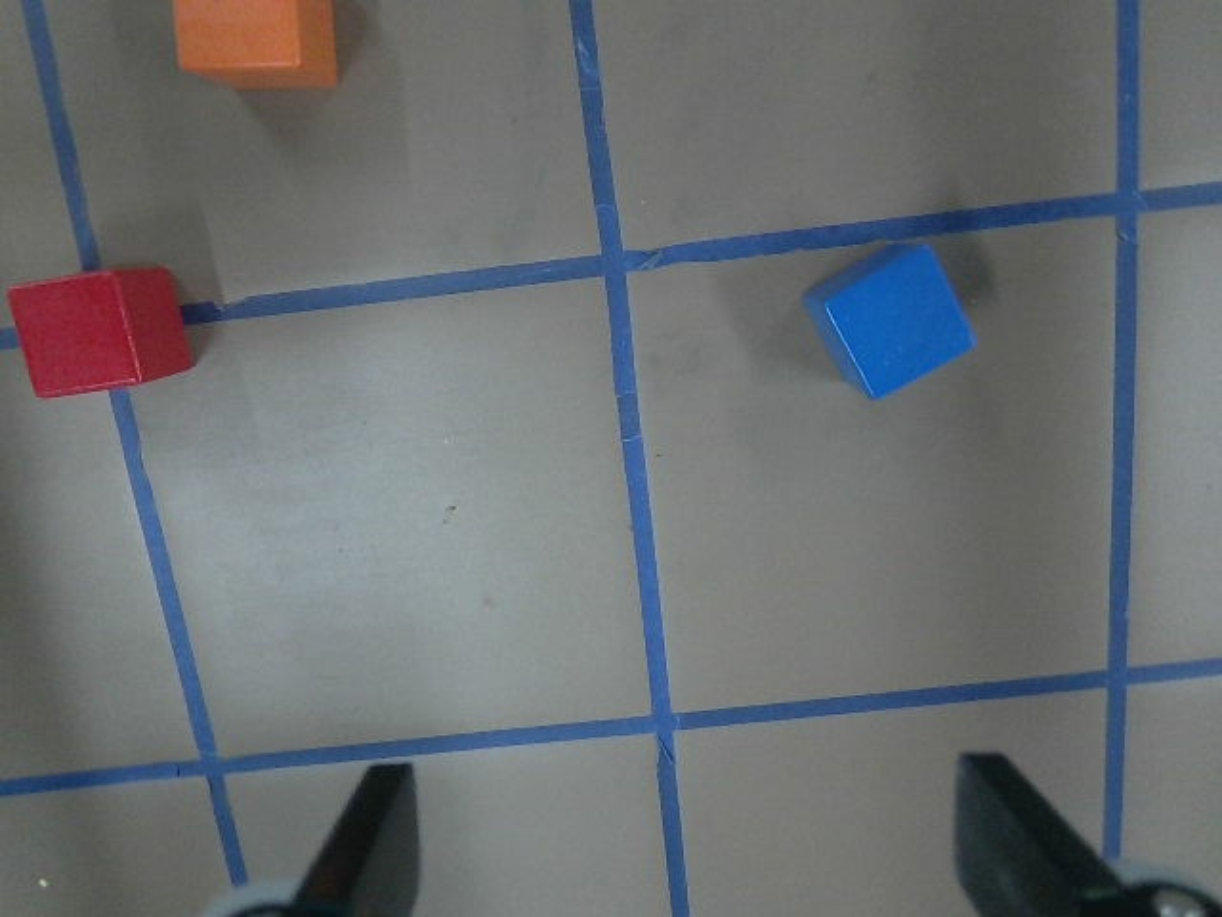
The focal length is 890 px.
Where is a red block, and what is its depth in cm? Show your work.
Pixel: (104, 329)
Edge pixels: (90, 274), (110, 387)
Span in pixels = sqrt((110 - 90)^2 + (387 - 274)^2) = 115 px
Physical span: about 4.7 cm
Depth = focal length * physical span / span in pixels = 890 * 4.7 / 115 = 36.4 cm
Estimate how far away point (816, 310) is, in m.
0.391
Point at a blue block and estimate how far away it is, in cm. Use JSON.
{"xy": [888, 316], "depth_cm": 36.8}
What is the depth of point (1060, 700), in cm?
46.1
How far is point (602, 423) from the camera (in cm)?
42.9
